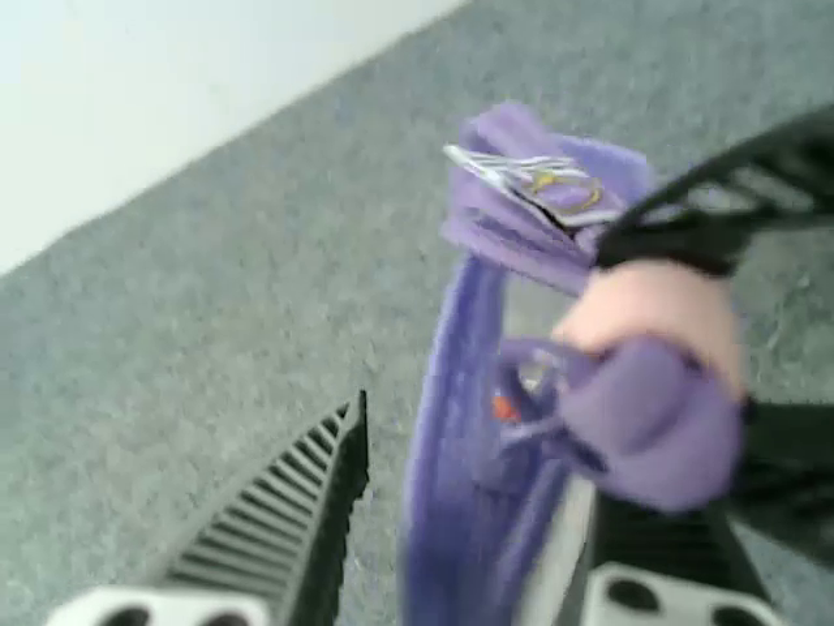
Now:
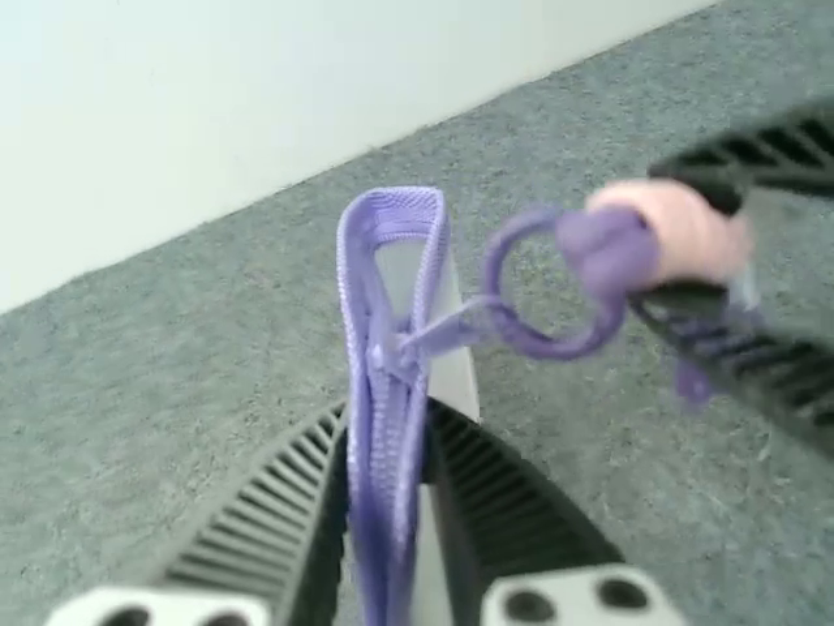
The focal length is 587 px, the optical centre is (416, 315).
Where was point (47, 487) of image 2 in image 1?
[73, 436]
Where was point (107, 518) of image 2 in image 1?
[133, 460]
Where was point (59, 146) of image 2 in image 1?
[30, 95]
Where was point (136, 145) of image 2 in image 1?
[108, 85]
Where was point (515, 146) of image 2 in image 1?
[506, 45]
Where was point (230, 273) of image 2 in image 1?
[223, 210]
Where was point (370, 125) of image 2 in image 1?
[350, 38]
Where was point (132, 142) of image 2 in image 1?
[103, 82]
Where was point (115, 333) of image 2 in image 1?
[117, 282]
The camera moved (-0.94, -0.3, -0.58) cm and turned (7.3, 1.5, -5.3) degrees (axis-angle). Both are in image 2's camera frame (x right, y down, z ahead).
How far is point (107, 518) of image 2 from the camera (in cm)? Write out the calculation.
Match in image 1: (133, 460)
Lens distortion: small
Corrected for the turn = (133, 460) rotated by (-7.3, -1.5, 5.3) degrees = (86, 515)
Parallax in x = 86 - 107 = -21 px
Pixels from centre = 86 - 416 = -330 px
Depth = (focal length * move right - pixels from centre * move ahead) / parallax = (587 * (-0.94) - (-330) * (-0.58)) / (-21) = (-551.78 - 191.4) / (-21) = -743.18 / (-21) = 35.4 cm
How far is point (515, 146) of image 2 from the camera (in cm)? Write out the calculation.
Match in image 1: (506, 45)
Lens distortion: small
Corrected for the turn = (506, 45) rotated by (-7.3, -1.5, 5.3) degrees = (506, 140)
Parallax in x = 506 - 515 = -9 px, too small to triangulate
Depth by eye ~ 50.8 cm
